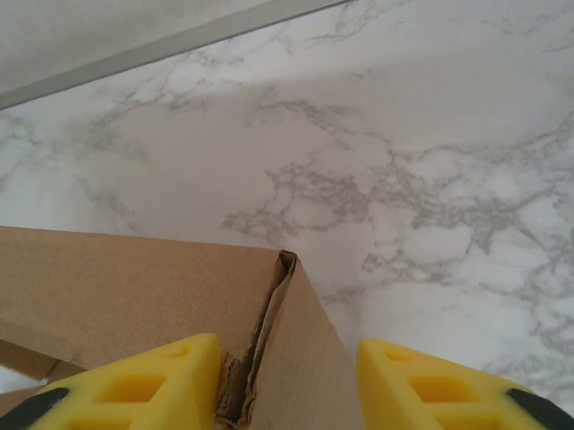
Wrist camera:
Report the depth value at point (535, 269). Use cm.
19.1 centimeters.
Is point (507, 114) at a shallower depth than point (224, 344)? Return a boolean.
False
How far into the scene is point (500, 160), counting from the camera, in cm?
20.7 centimeters.
